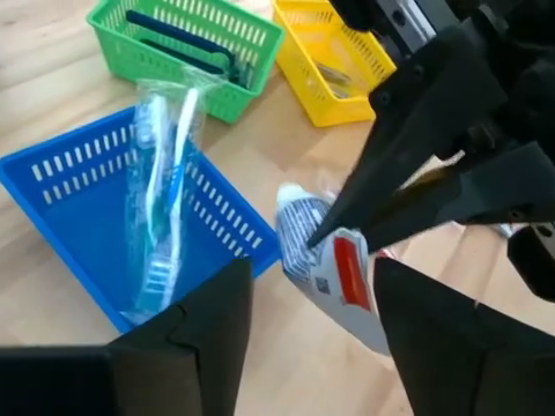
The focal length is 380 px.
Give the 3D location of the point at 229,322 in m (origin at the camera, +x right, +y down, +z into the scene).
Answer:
(-0.010, 0.024, 0.079)

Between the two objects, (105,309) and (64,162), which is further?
(64,162)

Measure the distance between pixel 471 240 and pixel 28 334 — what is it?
1.343ft

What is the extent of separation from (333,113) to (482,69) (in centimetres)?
27.3

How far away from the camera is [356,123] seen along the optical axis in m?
0.436

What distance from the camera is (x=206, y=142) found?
1.152 feet

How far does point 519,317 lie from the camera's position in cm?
37.7

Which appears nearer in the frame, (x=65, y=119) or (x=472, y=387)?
(x=472, y=387)

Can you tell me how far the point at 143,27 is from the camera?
0.357 m

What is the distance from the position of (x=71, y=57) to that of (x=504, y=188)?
372mm

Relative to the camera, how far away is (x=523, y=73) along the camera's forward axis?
4.76 inches

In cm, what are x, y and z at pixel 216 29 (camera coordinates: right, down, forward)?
(-6.3, -18.6, 39.1)

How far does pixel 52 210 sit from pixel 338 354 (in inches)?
9.44

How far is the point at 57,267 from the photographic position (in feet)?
0.840

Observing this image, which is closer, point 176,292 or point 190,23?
point 176,292

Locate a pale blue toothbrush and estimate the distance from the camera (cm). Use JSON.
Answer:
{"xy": [154, 185], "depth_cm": 25.6}

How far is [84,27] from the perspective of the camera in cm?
37.1

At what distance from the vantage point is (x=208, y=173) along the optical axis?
27.1cm
